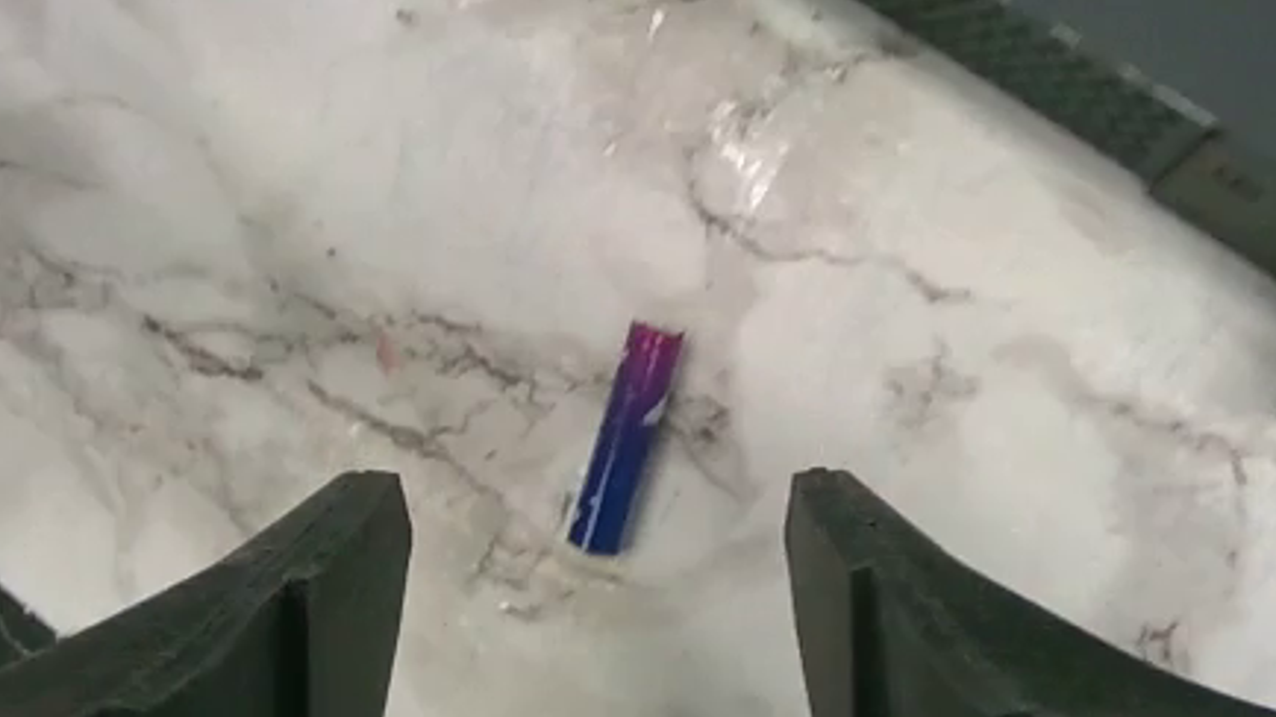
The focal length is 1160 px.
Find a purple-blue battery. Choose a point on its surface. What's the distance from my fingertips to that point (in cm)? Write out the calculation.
Where the fingertips would meet: at (595, 503), depth ≈ 14.9 cm
Purple-blue battery: at (651, 351), depth ≈ 21.3 cm
Ahead = object depth - fingertip depth = 21.3 - 14.9 = 6.4 cm
Right of the fingertips ≈ 0.8 cm
Down from the fingertips ≈ -1.9 cm
Distance = sqrt(ahead^2 + right^2 + down^2) = sqrt(6.4^2 + 0.8^2 + (-1.9)^2) = 6.7 cm
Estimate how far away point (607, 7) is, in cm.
22.6
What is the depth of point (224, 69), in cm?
24.3
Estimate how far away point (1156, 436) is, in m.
0.20
